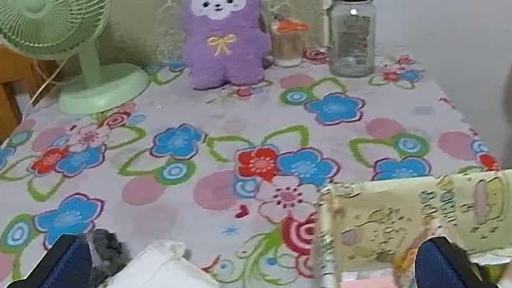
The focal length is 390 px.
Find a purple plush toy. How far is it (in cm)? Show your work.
Pixel: (225, 43)
Endpoints: (183, 28), (259, 22)
Apparent size = √((259 - 183)² + (28 - 22)²) = 76 px
Physical size ≈ 12.6 cm
Distance from the camera = focal length · physical size / apparent size = 390 · 12.6 / 76 = 64.7 cm
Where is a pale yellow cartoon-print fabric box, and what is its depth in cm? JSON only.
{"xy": [483, 210], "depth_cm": 25.1}
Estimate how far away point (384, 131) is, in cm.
47.6
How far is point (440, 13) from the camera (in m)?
0.694
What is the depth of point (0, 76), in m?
0.731
